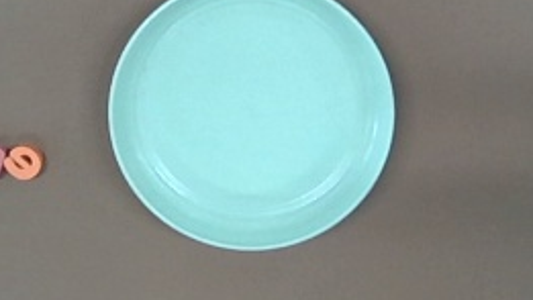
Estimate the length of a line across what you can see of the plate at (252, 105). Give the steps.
Real size: about 19.8 cm
Edges: (109, 113), (393, 113)
Size in the image = 393 - 109 = 284 px
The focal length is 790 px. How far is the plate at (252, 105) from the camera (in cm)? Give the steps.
Depth = focal length * real size / size in the image = 790 * 19.8 / 284 = 55.1 cm
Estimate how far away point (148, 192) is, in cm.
56.4
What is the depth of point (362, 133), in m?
0.564
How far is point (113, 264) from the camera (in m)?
0.603
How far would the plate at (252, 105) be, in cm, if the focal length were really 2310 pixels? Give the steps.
Depth = focal length * real size / size in the image = 2310 * 19.8 / 284 = 161.0 cm
